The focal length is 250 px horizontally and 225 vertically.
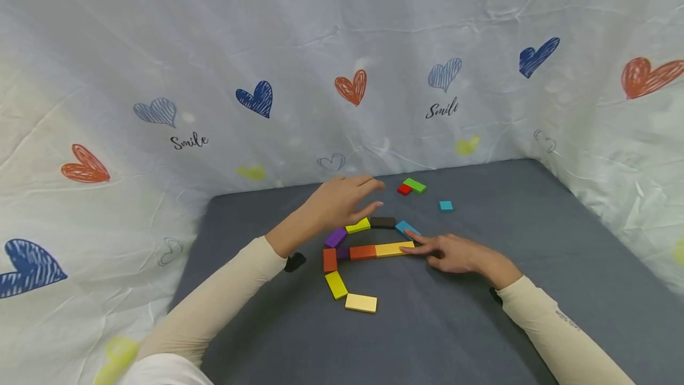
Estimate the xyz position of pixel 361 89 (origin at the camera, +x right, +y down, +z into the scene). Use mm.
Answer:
(35, -245, 545)

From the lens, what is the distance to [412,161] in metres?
0.74

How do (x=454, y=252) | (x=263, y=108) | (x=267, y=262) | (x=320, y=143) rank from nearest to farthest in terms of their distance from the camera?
(x=267, y=262), (x=454, y=252), (x=263, y=108), (x=320, y=143)

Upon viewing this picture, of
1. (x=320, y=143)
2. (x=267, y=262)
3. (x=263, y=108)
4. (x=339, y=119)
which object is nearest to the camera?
(x=267, y=262)

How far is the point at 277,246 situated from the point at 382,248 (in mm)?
278

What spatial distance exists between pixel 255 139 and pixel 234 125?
0.06 m

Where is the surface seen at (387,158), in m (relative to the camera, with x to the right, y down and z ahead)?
(0.120, -0.104, 0.719)

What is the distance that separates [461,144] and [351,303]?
0.53 meters

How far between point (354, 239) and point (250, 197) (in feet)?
1.38

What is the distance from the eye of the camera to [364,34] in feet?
1.51

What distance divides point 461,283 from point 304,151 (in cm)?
49.6

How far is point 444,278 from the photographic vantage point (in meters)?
0.53

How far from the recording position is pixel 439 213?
0.64 m

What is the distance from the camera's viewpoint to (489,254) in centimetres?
44.5

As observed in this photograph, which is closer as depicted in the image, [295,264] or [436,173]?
[295,264]

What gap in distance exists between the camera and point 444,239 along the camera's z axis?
1.681 feet

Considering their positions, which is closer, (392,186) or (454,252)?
(454,252)

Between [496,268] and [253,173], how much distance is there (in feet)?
2.02

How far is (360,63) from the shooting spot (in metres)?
0.50

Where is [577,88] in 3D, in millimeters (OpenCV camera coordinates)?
(486, -240, 531)

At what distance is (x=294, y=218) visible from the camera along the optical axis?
0.41 m

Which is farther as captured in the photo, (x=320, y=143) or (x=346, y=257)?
(x=320, y=143)

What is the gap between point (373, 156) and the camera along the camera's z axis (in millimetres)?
699
